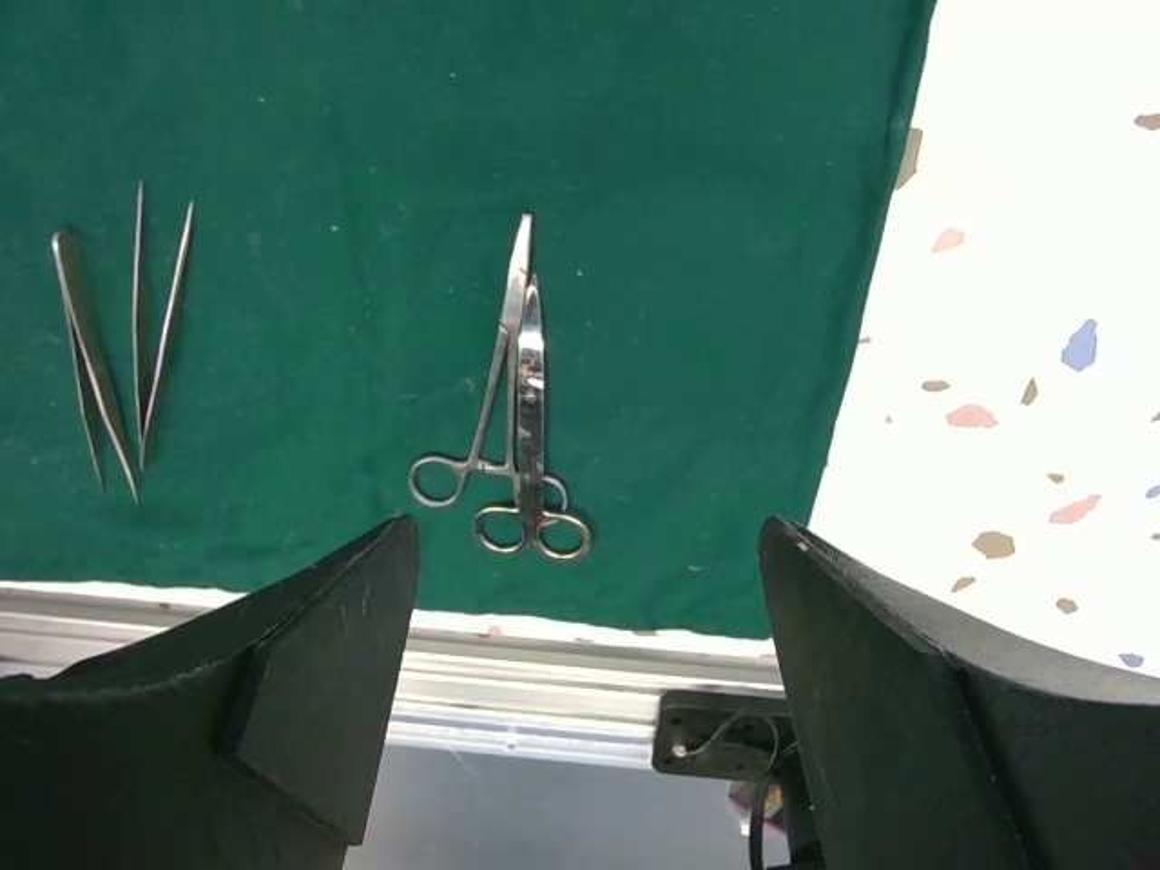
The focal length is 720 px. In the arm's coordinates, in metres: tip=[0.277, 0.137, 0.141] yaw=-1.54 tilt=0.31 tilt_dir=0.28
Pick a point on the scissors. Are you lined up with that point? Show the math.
Scissors: pixel (530, 508)
Spot straight below the gripper: (620, 299)
Offset right in the picture ≈ -0.039 m
Offset up in the picture ≈ -0.100 m
Picture right, in the arm's axes = (cos(yaw), sin(yaw)) = (cos(-1.54), sin(-1.54)) = (0.031, -1.000)
Picture up, in the arm's axes = (-sin(yaw), cos(yaw)) = (1.000, 0.031)
Move = offset right × picture right + offset up × picture up = -0.039 × (0.031, -1.000) + (-0.100) × (1.000, 0.031) = (-0.101, 0.036) m
Goal = tip + move = (0.277, 0.137) + (-0.101, 0.036) = (0.176, 0.173) m
Distance to move = √((-0.101)² + 0.036²) = 0.107 m
Lined up (within 0.02 m)? 0.107 ≥ 0.02, so no
